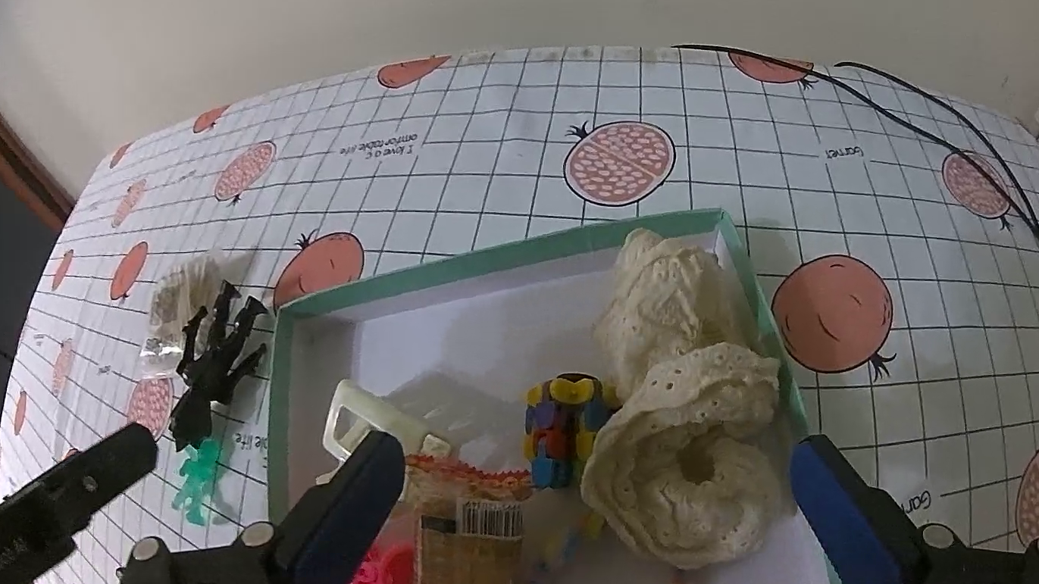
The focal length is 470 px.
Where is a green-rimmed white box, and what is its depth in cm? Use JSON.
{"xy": [298, 307], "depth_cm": 20.1}
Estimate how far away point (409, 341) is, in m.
0.212
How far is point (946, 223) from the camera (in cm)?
22.2
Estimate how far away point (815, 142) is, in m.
0.260
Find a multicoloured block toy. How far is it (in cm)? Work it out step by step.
Pixel: (563, 432)
Edge pixels: (563, 489), (571, 373)
Apparent size = √((571 - 563)² + (489 - 373)²) = 116 px
True size ≈ 4.4 cm
Depth = focal length × true size / apparent size = 470 × 4.4 / 116 = 17.8 cm
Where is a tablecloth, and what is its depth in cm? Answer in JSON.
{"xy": [472, 144], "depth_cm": 28.4}
